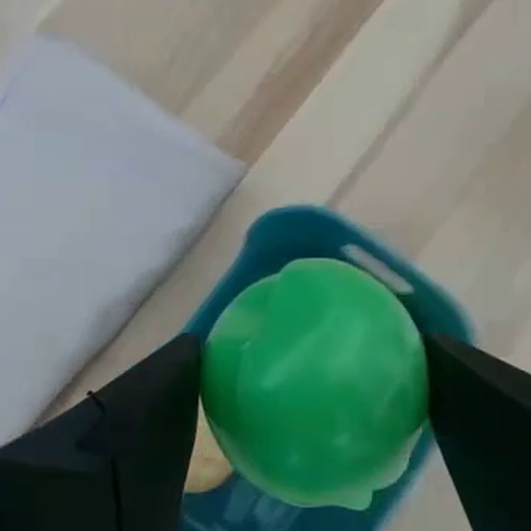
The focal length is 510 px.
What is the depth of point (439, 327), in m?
0.194
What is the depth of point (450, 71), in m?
0.267
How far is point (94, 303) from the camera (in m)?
0.225
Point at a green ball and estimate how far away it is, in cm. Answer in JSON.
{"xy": [313, 383], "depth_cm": 7.6}
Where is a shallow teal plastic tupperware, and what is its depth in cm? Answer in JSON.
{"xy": [233, 516], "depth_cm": 22.5}
